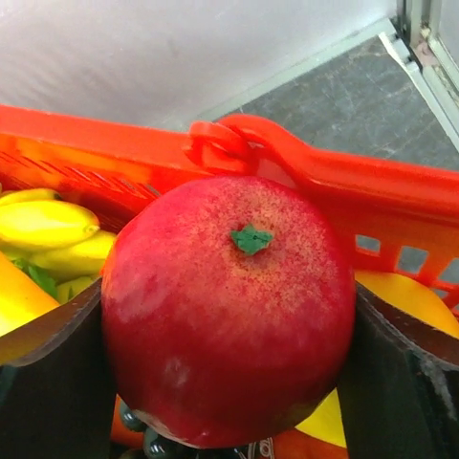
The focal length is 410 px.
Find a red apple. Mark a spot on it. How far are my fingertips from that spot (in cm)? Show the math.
Where the fingertips would meet: at (228, 277), depth ≈ 15.0 cm
Red apple: at (228, 274), depth ≈ 9.3 cm
Ahead = object depth − fingertip depth = 9.3 − 15.0 = -5.7 cm
Right of the fingertips ≈ 0.0 cm
Down from the fingertips ≈ -0.7 cm
Straight-line distance = √(ahead² + right² + down²) = √((-5.7)² + 0.0² + (-0.7)²) = 5.7 cm
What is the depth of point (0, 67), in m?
0.34
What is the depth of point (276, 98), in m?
0.41
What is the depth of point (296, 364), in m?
0.09
